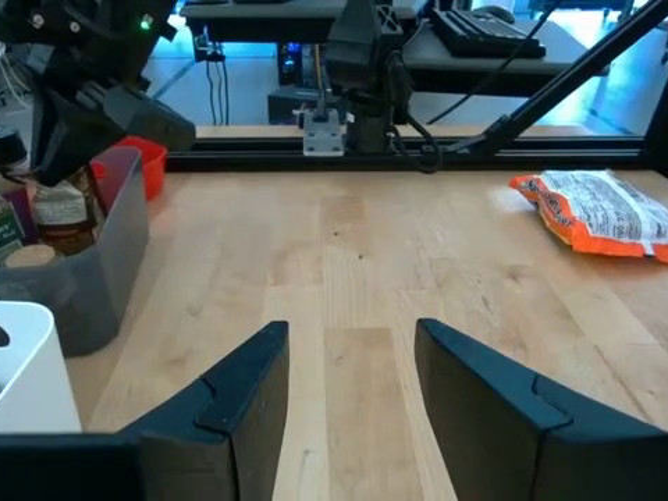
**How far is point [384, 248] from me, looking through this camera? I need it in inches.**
Point [384, 248] sits about 17in away.

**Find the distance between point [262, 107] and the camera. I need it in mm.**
About 2903mm.

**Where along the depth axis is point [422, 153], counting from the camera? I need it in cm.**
About 57cm from the camera.

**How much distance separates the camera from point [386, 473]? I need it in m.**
Depth: 0.24m.

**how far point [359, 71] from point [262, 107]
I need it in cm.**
I get 255cm.

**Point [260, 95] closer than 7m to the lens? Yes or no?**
yes

